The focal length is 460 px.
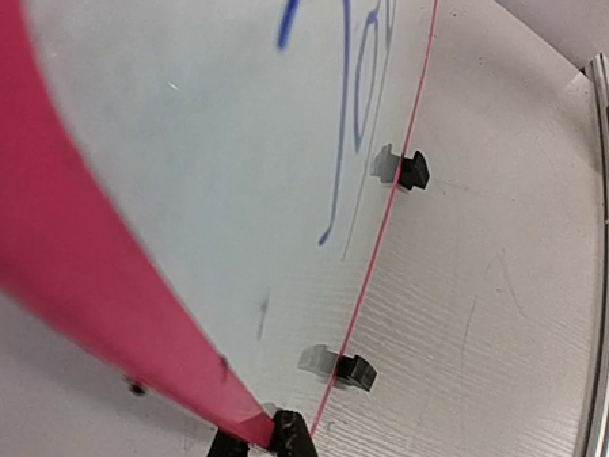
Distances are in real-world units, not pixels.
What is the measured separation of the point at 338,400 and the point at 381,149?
188mm

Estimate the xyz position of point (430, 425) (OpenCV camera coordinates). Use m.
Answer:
(0.086, 0.132, 0.285)

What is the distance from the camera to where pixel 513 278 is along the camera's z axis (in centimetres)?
35.8

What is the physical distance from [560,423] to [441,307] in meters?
0.161

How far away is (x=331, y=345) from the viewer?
0.917 ft

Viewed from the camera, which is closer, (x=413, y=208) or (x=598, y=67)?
(x=413, y=208)

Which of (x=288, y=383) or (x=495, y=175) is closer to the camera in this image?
(x=288, y=383)

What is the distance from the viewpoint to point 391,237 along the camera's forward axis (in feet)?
1.066

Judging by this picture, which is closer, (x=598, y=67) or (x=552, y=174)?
(x=552, y=174)

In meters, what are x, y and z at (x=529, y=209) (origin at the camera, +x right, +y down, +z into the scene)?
(0.211, -0.015, 0.398)

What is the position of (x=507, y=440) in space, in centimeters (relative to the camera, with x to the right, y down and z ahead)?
(15.5, 16.0, 30.3)

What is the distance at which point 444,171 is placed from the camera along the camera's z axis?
0.370m

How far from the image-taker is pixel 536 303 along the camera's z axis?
0.360 metres

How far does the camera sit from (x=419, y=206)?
1.132 ft

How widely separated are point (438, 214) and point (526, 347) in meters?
0.133

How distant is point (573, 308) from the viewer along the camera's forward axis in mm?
378

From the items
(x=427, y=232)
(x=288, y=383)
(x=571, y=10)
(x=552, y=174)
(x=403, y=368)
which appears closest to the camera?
(x=288, y=383)

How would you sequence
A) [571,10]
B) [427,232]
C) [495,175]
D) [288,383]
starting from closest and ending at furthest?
[288,383] → [427,232] → [495,175] → [571,10]

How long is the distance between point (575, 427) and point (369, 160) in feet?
0.967

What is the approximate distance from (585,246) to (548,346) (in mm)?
132

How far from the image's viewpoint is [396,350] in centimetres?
29.5

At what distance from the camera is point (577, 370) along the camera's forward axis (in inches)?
13.95

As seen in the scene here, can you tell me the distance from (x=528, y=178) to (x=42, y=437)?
44.3 centimetres
